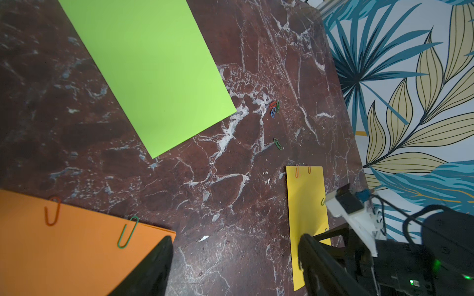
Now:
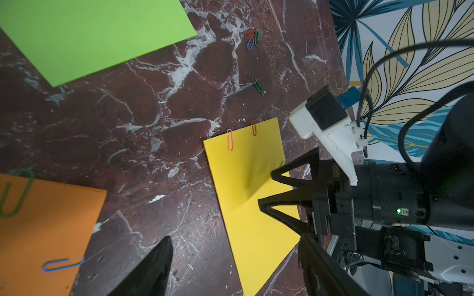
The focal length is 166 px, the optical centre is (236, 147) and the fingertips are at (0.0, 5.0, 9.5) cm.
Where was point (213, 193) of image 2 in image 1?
[242, 235]
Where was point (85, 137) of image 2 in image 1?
[165, 191]
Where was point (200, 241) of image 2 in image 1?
[231, 277]
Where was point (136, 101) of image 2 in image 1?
[196, 164]
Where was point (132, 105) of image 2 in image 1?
[193, 167]
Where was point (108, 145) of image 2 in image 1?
[178, 197]
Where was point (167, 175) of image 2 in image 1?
[212, 219]
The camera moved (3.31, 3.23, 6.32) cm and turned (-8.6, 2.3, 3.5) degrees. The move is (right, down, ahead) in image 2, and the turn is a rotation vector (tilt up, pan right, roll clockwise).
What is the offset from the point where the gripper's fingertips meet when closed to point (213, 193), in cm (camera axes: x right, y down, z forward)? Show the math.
Match in image 1: (242, 235)
Lens distortion: small
Corrected for the turn = (242, 235) rotated by (8.6, -2.3, -3.5) degrees = (239, 205)
Disparity in x = 239 − 213 = 26 px
Pixels from centre = 239 − 236 = 3 px
Depth = (focal length × move right − pixels from centre × move ahead) / disparity = (166 × 3.31 − 3 × 6.32) / 26 = (549.46 − 18.96) / 26 = 530.5 / 26 = 20.4 cm
Right of the camera ≈ -2.8 cm
Down from the camera ≈ 5.3 cm
Offset = (right, down, depth) − fingertips = (-2.8, 5.3, 20.4) − (0.0, 5.0, 9.5) = (-2.8, 0.3, 10.9) cm
Is that point where the fingertips would close? no
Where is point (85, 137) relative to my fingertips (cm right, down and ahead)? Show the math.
Match in image 1: (165, 191)
Lens distortion: small
Corrected for the turn = (165, 191) rotated by (8.6, -2.3, -3.5) degrees = (161, 170)
Disparity in x = 161 − 85 = 76 px
Pixels from centre = 161 − 236 = -75 px
Depth = (focal length × move right − pixels from centre × move ahead) / disparity = (166 × 3.31 − (-75) × 6.32) / 76 = (549.46 − (-474)) / 76 = 1023.46 / 76 = 13.5 cm
Right of the camera = (x − centre x) × depth / focal length = (85 − 236) × 13.5 / 166 = -12.3 cm
Down from the camera = (y − centre y) × depth / focal length = (137 − 147) × 13.5 / 166 = -0.8 cm
Offset = (right, down, depth) − fingertips = (-12.3, -0.8, 13.5) − (0.0, 5.0, 9.5) = (-12.3, -5.8, 4.0) cm
Is that point where the fingertips would close? no
